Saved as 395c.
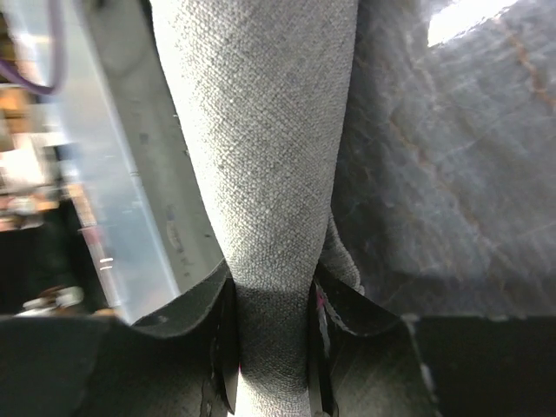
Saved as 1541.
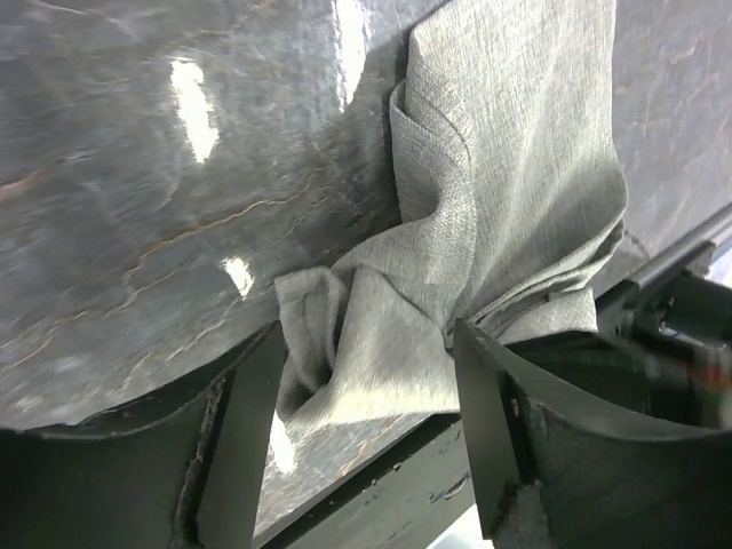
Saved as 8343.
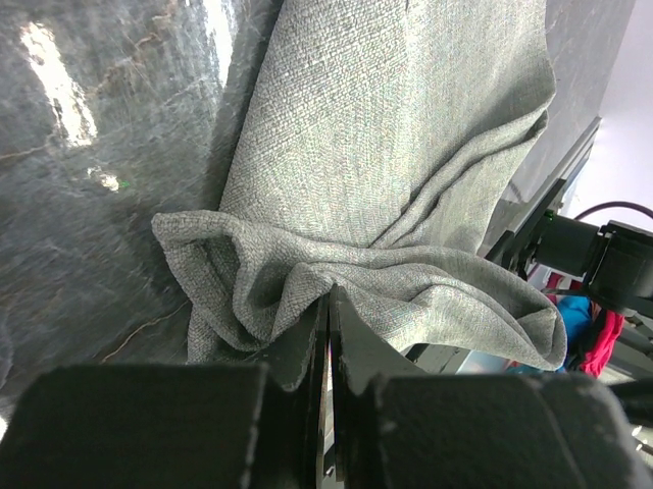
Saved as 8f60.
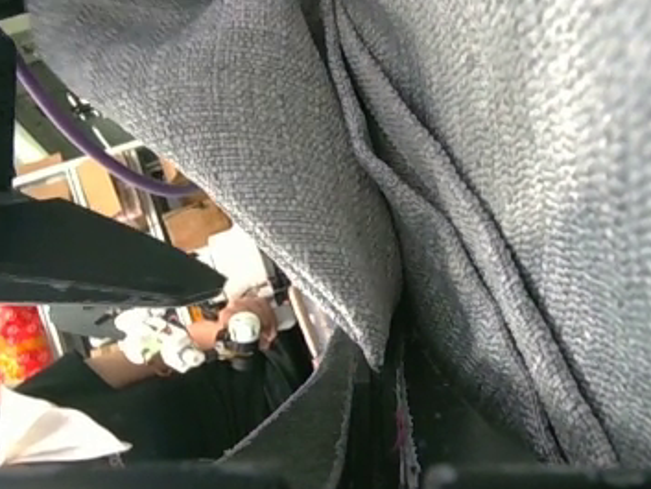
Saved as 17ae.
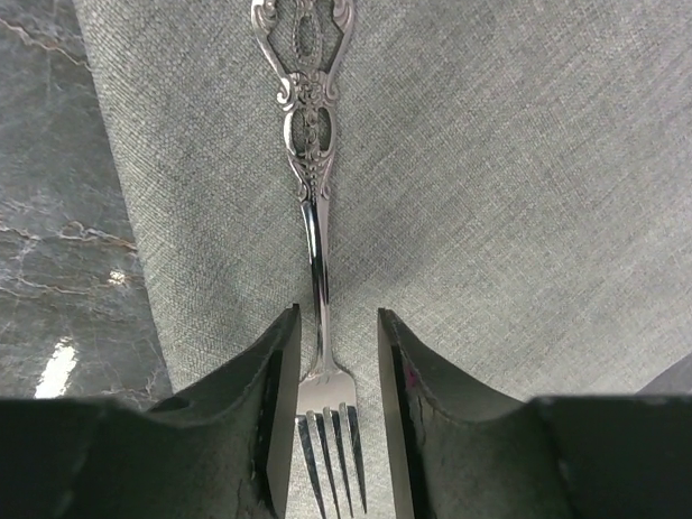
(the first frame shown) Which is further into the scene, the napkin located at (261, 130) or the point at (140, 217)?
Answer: The point at (140, 217)
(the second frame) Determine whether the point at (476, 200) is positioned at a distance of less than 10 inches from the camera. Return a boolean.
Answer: True
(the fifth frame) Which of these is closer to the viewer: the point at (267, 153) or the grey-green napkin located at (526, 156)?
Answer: The point at (267, 153)
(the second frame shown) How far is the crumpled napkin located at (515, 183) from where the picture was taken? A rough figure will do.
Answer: Roughly 9 inches
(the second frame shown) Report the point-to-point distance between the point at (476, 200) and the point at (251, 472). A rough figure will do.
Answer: Roughly 6 inches
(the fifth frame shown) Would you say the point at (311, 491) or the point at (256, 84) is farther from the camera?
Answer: The point at (311, 491)
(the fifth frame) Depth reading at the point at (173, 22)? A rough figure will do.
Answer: Roughly 4 inches
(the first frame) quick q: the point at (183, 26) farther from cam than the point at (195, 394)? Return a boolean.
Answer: True
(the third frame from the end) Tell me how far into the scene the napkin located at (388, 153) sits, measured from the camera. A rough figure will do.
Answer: Roughly 6 inches
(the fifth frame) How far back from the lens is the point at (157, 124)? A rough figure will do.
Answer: Roughly 4 inches
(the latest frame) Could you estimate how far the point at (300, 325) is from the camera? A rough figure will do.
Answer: Roughly 6 inches
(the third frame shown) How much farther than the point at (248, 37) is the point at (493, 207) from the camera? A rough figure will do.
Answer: Roughly 7 inches
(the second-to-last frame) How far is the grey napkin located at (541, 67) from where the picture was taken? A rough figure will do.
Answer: Roughly 3 inches
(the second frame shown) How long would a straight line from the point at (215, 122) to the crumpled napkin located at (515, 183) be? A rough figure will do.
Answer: Roughly 6 inches
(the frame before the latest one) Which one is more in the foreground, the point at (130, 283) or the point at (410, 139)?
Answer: The point at (410, 139)
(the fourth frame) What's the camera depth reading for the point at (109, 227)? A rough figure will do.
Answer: Roughly 7 inches
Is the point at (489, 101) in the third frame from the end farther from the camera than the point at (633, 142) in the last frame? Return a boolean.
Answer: True
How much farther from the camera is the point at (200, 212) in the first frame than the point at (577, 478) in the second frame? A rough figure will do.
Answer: 7 inches
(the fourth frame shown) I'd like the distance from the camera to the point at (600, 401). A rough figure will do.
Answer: Roughly 4 inches
